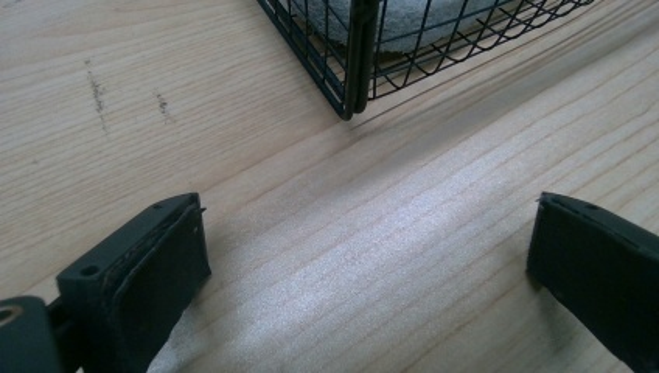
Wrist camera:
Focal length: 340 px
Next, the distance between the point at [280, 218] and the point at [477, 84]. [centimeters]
The distance is about 9.0 centimeters.
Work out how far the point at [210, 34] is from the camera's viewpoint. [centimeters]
It's roughly 14.3 centimeters from the lens.
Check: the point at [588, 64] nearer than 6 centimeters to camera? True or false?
false
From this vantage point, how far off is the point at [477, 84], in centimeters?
It's roughly 12.9 centimeters from the lens.
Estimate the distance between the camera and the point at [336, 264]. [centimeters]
It's 9.9 centimeters away.
